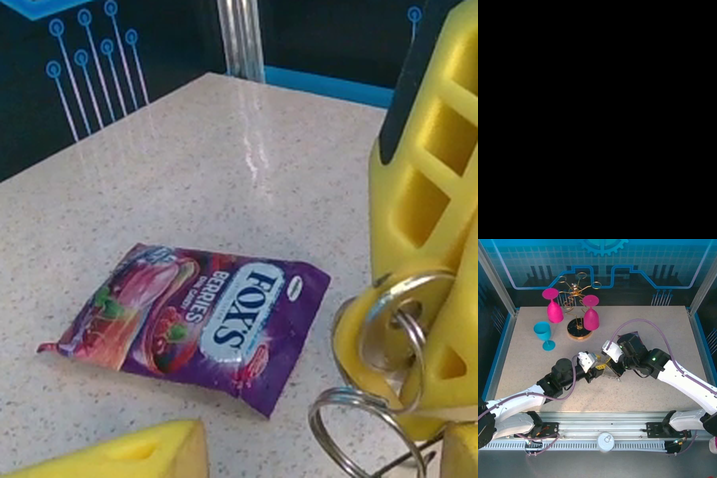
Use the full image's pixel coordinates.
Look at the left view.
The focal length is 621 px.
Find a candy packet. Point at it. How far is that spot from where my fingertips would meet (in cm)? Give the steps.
Where the fingertips would meet: pixel (322, 456), depth ≈ 9.3 cm
Candy packet: pixel (196, 323), depth ≈ 40.1 cm
Ahead = object depth - fingertip depth = 40.1 - 9.3 = 30.8 cm
Right of the fingertips ≈ -7.8 cm
Down from the fingertips ≈ 2.6 cm
Straight-line distance = √(ahead² + right² + down²) = √(30.8² + (-7.8)² + 2.6²) = 31.9 cm
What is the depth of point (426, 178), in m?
0.094
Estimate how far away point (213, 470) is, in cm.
35.2
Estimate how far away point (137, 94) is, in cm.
75.4
